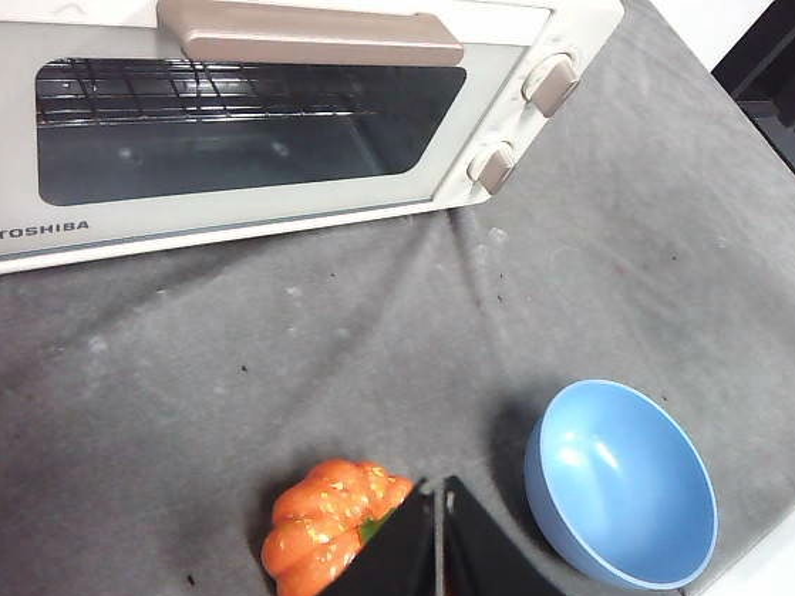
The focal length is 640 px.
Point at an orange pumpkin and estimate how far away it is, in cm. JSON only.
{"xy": [326, 515], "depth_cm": 32.4}
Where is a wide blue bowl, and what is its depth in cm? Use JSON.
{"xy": [620, 494], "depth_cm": 46.6}
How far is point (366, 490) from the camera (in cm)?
34.7
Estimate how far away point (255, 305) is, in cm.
41.5
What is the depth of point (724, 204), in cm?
77.8
